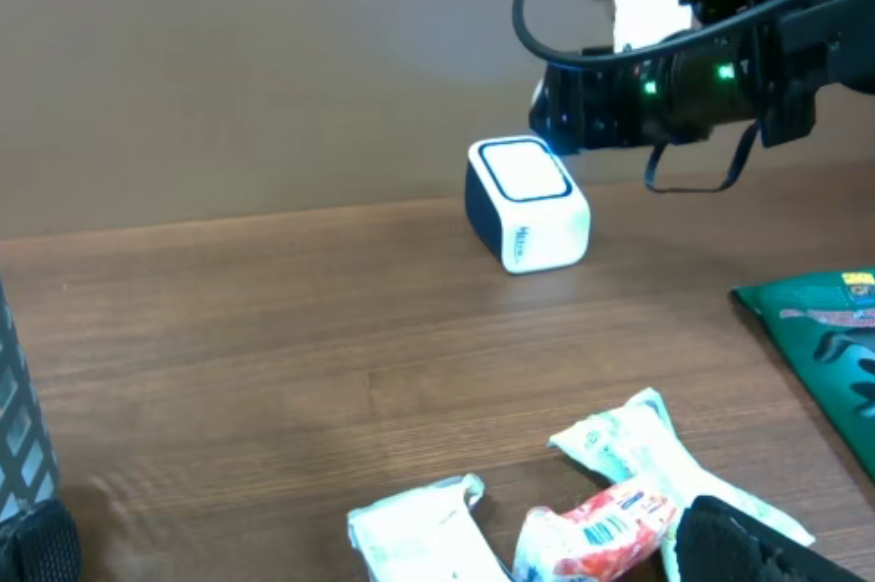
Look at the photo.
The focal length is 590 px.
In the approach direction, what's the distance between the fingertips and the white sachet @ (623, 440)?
About 7.8 inches.
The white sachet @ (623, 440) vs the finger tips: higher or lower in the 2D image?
The white sachet @ (623, 440) is higher in the 2D image.
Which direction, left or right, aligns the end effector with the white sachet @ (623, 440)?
Right, judging by the image.
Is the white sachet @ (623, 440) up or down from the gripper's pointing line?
Go down.
